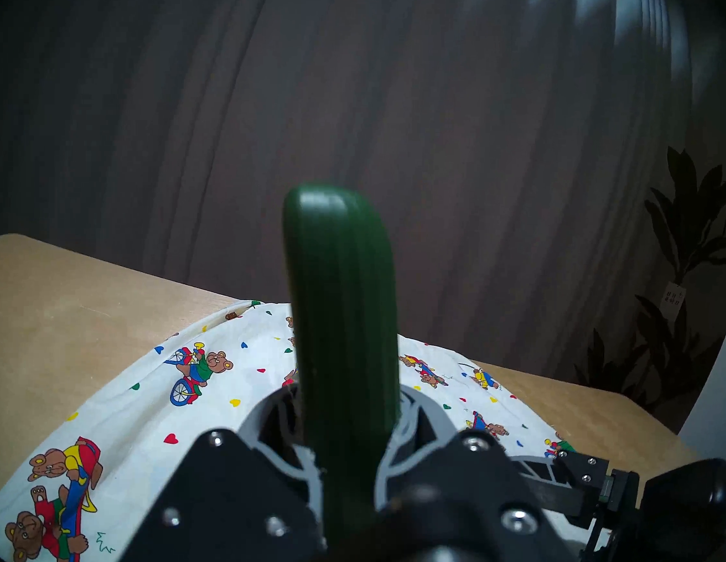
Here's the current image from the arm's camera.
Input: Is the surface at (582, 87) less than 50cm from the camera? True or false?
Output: False
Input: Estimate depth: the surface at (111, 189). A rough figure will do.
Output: From the viewpoint of this photo, the surface at (111, 189) is 94cm away.
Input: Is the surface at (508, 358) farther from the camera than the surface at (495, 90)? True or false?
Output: True
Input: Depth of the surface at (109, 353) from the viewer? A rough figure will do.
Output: The surface at (109, 353) appears at a camera distance of 24cm.
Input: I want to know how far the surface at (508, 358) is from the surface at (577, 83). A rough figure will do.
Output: distance from the surface at (508, 358) to the surface at (577, 83) is roughly 110cm
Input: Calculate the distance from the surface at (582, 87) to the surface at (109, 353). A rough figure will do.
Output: The estimated distance from the surface at (109, 353) to the surface at (582, 87) is 154cm.
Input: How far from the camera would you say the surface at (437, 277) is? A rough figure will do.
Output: The depth at the surface at (437, 277) is 115cm.
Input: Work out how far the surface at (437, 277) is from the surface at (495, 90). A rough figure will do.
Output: A straight line from the surface at (437, 277) to the surface at (495, 90) would be 69cm long.
